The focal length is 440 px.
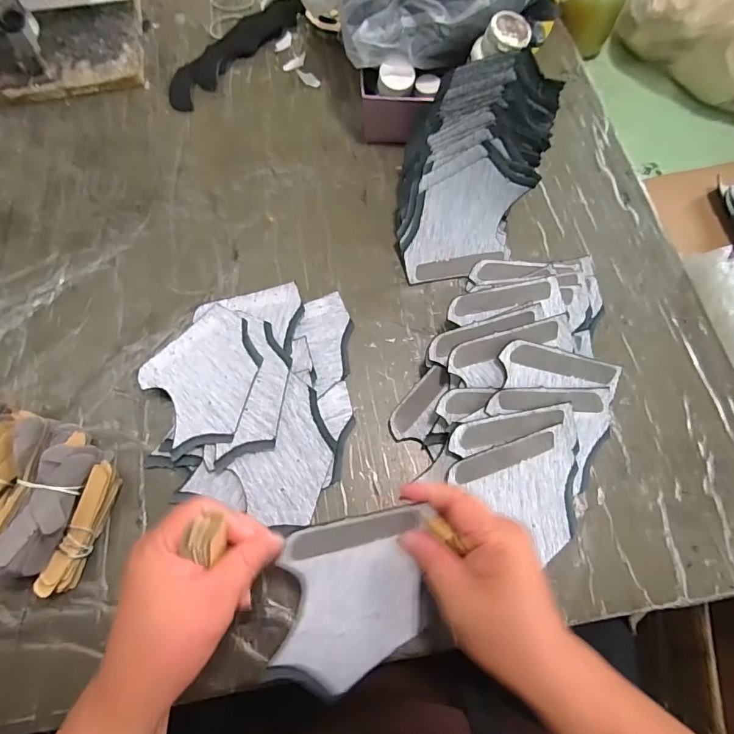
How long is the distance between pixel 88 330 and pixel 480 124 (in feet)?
1.368

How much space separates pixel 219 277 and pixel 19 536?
0.272 m

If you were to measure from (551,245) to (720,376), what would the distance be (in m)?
0.193

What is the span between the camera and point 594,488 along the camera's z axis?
36.7 cm

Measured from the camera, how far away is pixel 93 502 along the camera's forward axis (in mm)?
348

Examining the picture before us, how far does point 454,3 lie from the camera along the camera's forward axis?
1.335 feet

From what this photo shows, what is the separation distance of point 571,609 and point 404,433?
7.25 inches

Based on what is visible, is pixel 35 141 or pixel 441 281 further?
pixel 35 141

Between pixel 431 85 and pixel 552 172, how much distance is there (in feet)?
0.519

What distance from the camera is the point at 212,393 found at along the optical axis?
38.6 cm

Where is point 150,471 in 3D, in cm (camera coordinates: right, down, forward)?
(-18.7, 9.0, 37.8)

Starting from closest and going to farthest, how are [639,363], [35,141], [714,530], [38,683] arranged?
[38,683]
[714,530]
[639,363]
[35,141]

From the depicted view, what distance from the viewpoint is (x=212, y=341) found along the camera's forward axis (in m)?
0.411

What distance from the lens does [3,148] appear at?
0.513m

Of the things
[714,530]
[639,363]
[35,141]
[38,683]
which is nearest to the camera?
[38,683]

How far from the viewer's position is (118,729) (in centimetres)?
22.4

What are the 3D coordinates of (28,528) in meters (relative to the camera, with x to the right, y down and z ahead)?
(-0.245, 0.117, 0.317)

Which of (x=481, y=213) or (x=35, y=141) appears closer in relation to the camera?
(x=481, y=213)

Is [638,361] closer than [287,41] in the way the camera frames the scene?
Yes

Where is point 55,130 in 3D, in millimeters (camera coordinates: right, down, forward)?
(-375, -285, 527)

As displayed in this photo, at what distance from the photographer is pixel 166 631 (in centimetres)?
24.0

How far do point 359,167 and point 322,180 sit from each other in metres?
0.046

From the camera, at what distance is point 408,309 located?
43.2 cm
